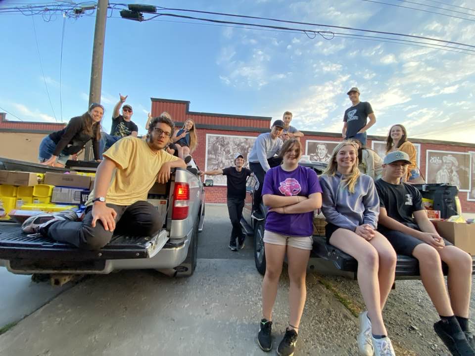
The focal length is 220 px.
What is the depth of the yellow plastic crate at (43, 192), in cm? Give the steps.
Endpoints: (32, 191), (52, 191)
Physical size ≈ 25.1 cm
Apparent size = 52 − 32 = 20 px
Depth = focal length × physical size ÷ apparent size = 220 × 25.1 ÷ 20 = 276.1 cm
